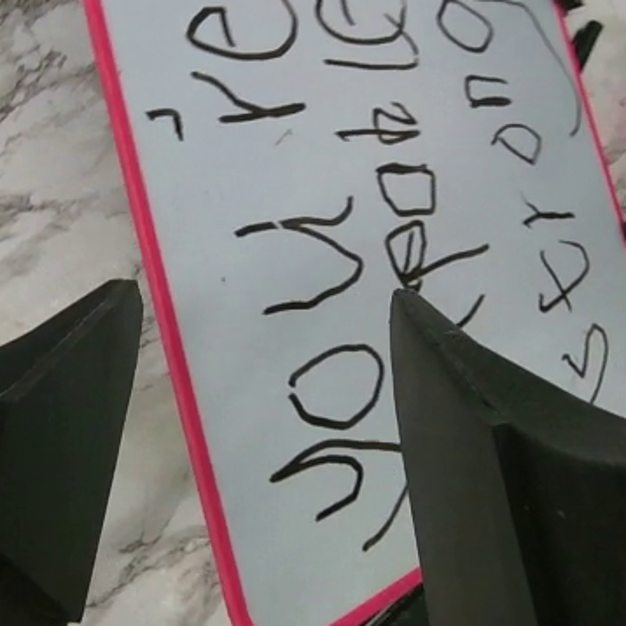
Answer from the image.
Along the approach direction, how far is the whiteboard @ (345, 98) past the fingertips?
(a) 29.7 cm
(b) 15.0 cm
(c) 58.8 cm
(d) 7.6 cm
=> (b)
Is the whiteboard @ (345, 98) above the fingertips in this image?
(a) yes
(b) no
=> (a)
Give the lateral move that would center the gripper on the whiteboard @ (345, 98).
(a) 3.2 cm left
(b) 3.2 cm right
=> (b)
